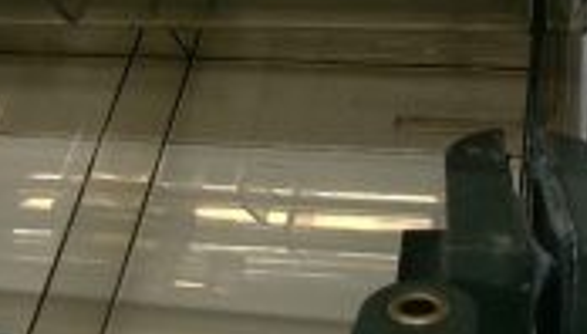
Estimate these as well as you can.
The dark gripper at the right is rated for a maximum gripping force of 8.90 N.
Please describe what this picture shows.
A dark gripper with a brass-coloured ring on it is at the lower right, over a glossy surface with thin dark lines and bright streaks of reflected light.

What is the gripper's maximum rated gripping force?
8.90 N

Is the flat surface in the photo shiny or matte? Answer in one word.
Shiny

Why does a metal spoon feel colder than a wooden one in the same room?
Metal conducts heat away from your hand faster than wood does.

How far off is the spot at (369,72) from whoever took this picture? Roughly is fine. Tell me briefly.
Its depth is about 14 centimeters.

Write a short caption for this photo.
Dark gripper over a reflective surface

depth of the point located at (163,82)
Roughly is fine. Tell me briefly.
Roughly 16 centimeters.

